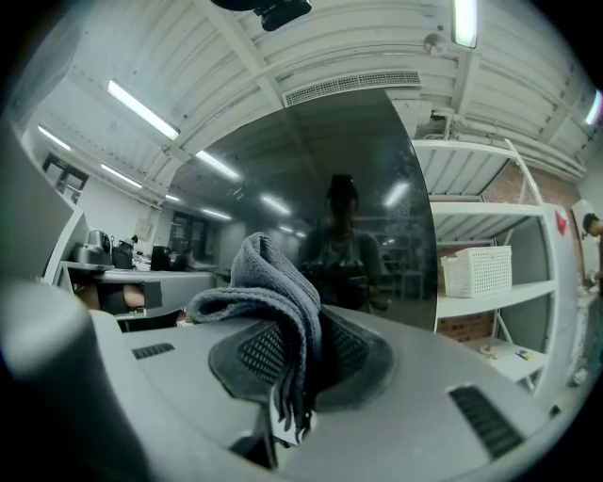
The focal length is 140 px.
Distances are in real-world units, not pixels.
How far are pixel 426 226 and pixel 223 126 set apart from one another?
2427 millimetres

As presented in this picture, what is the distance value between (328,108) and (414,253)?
0.47m

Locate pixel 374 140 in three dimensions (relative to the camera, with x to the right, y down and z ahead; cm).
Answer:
(16.5, -23.1, 27.9)

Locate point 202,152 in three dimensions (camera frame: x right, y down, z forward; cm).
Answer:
(-54.2, -44.6, 58.5)

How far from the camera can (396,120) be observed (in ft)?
0.88

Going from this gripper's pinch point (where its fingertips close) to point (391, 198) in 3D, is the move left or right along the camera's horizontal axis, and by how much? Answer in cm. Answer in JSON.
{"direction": "right", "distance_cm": 17.3}

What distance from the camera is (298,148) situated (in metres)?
0.35

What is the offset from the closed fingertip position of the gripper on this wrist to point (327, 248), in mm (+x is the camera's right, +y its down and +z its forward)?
(51, -32, 173)

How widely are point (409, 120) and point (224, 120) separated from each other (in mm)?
2180

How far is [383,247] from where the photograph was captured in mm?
237

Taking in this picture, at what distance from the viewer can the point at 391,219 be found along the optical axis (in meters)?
0.24

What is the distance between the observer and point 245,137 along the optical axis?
1.510ft

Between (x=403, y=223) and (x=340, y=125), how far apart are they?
0.30m

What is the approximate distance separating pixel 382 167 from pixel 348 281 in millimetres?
247

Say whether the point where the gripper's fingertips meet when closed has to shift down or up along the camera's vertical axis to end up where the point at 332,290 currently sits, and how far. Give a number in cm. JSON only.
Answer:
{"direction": "down", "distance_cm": 5.0}

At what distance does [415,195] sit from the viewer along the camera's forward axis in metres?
0.23

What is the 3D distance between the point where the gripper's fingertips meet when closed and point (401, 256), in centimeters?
21.4

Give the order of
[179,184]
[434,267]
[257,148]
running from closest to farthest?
[434,267]
[257,148]
[179,184]

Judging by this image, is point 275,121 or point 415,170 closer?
point 415,170

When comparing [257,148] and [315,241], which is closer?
[315,241]

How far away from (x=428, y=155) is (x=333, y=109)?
732 millimetres

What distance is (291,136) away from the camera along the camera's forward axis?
14.60 inches

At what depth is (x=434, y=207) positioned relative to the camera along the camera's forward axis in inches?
19.49

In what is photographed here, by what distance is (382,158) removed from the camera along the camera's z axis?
0.26 m

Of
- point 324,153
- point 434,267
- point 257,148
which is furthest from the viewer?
point 257,148

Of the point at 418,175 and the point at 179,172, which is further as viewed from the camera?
the point at 179,172

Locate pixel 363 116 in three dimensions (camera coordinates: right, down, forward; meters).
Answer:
(0.160, -0.334, 0.304)
